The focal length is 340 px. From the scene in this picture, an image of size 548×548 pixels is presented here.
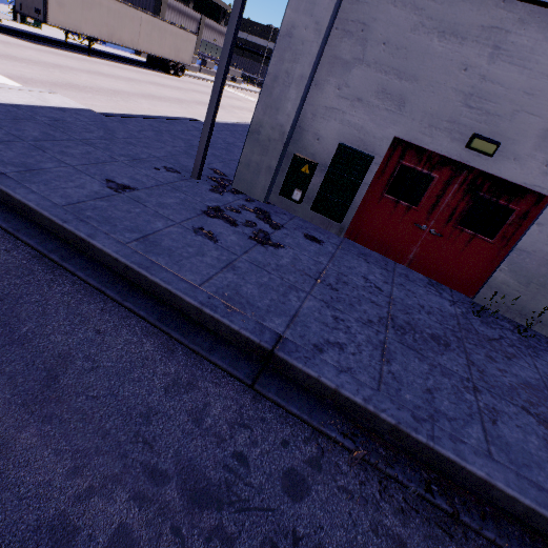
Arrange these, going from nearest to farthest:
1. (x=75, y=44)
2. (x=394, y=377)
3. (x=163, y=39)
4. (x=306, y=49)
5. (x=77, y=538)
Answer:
(x=77, y=538), (x=394, y=377), (x=306, y=49), (x=75, y=44), (x=163, y=39)

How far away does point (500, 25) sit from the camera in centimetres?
568

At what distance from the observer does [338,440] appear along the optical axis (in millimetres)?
3514

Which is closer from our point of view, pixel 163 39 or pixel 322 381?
pixel 322 381

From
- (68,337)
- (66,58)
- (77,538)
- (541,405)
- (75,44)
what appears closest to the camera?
(77,538)

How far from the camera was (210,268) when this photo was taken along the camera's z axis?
486cm

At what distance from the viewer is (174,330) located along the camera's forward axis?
152 inches

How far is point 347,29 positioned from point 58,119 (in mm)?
7119

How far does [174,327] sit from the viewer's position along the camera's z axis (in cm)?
390

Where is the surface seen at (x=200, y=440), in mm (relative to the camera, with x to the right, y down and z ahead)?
(-662, 1461, 3017)

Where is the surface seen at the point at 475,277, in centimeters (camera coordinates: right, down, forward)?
(422, 4, 740)

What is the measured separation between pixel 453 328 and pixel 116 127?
9633 mm

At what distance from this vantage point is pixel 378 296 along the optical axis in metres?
6.06

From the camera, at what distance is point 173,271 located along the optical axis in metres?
4.41

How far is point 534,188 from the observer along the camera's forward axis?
20.9 feet

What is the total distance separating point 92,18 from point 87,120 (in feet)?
61.2

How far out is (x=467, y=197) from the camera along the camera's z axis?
689 cm

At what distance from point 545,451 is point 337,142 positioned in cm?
600

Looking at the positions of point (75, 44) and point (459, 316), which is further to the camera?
point (75, 44)

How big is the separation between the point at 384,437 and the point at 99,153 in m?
7.47

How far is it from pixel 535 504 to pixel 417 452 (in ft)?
3.51

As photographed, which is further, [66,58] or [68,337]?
[66,58]

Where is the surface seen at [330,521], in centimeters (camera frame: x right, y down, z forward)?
(45, 201, 290)
